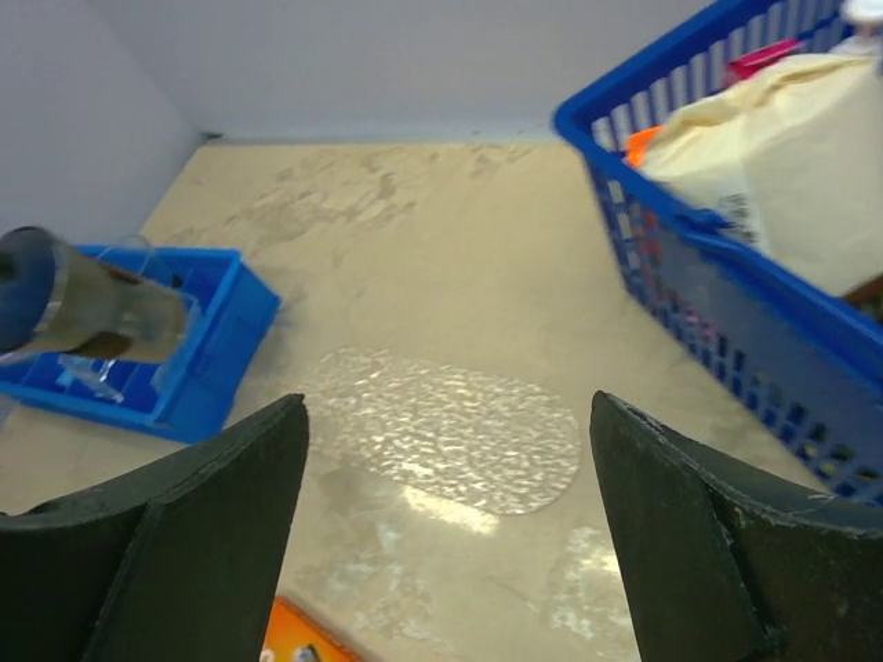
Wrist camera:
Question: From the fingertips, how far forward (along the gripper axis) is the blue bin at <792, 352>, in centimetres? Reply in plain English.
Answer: The approach depth from the fingertips to the blue bin at <792, 352> is about 9.3 centimetres.

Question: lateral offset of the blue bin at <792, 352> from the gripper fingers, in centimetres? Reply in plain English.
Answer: The sideways correction needed to align the end effector with the blue bin at <792, 352> is 17.9 centimetres right.

